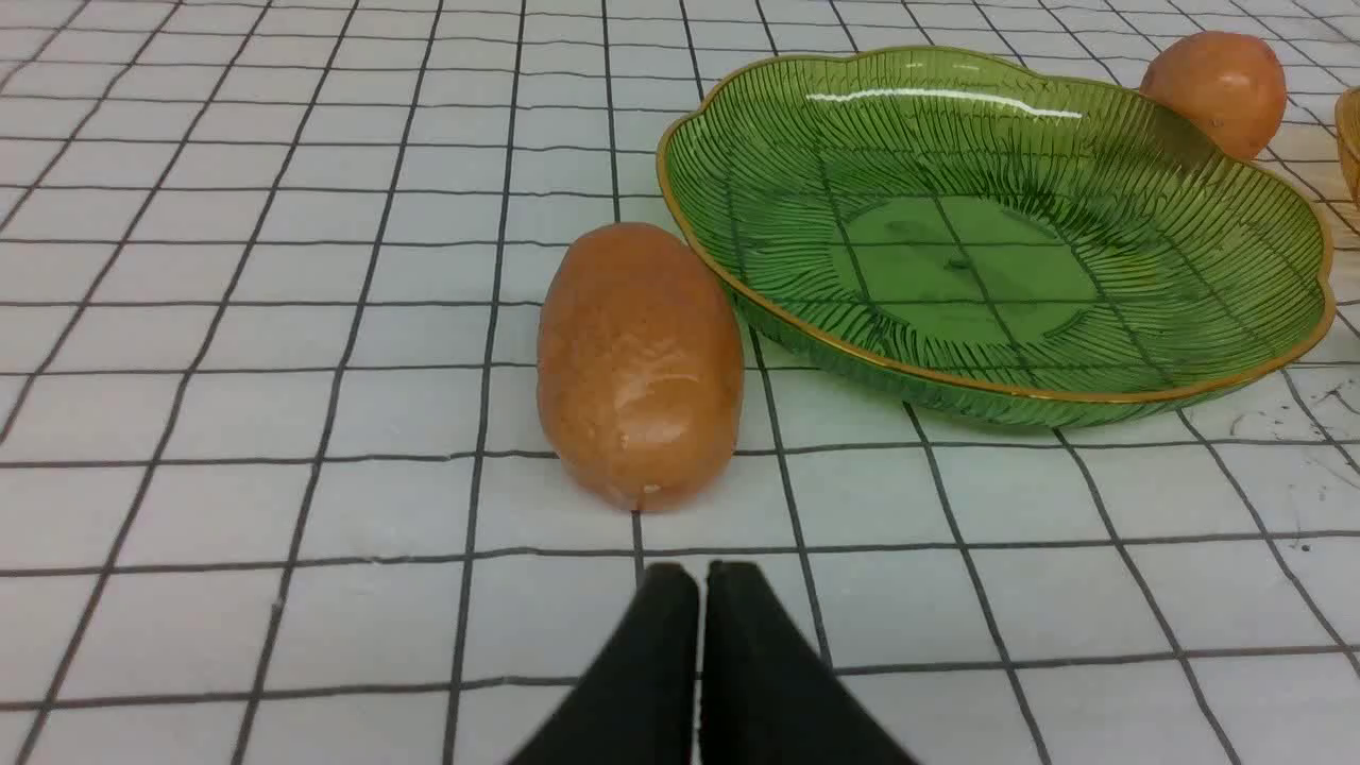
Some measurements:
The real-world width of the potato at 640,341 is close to 58 millimetres.
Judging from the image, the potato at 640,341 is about 90 millimetres long.
